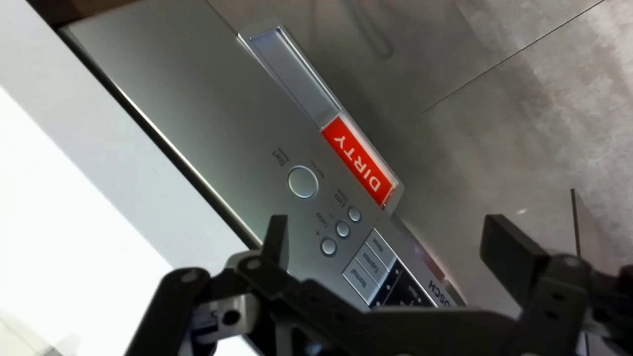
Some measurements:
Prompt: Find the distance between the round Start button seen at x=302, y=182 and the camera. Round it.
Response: 0.23 m

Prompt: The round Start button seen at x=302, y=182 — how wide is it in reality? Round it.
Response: 0.02 m

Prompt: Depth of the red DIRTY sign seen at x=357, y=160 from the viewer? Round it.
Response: 0.29 m

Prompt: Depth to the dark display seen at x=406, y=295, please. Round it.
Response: 0.25 m

